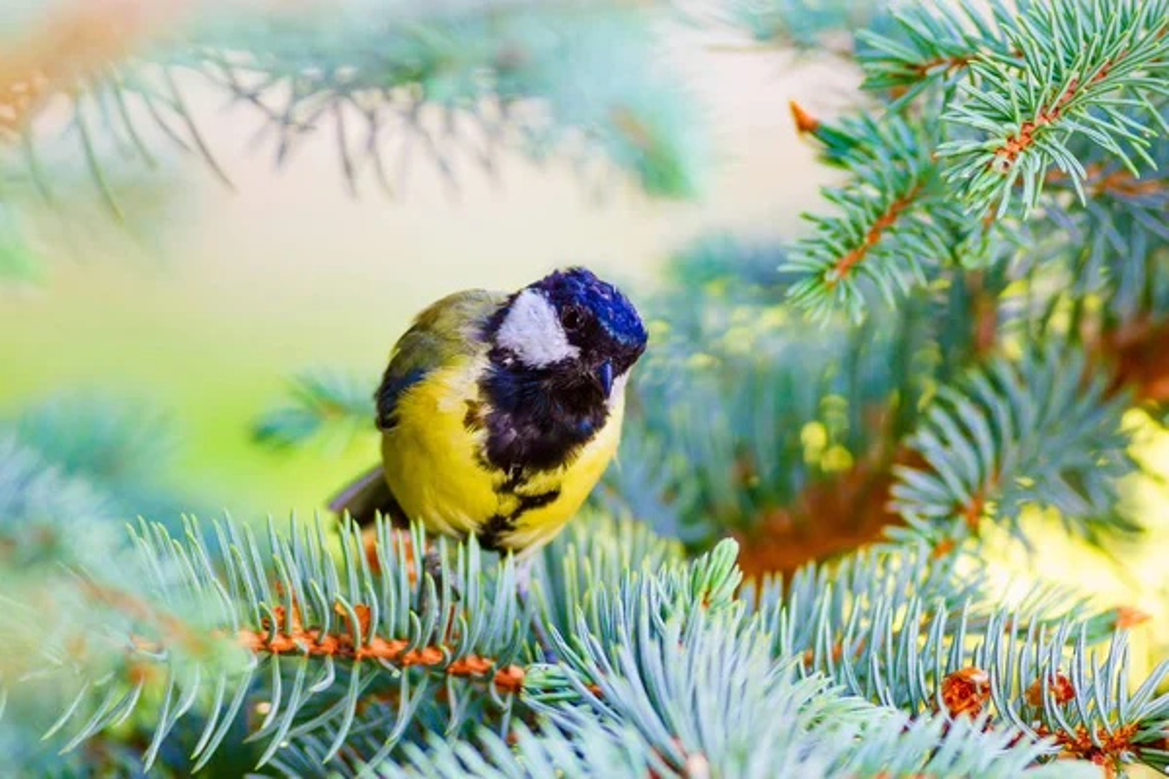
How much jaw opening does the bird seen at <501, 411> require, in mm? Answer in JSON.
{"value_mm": 60}
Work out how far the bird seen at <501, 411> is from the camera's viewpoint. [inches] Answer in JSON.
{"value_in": 16}
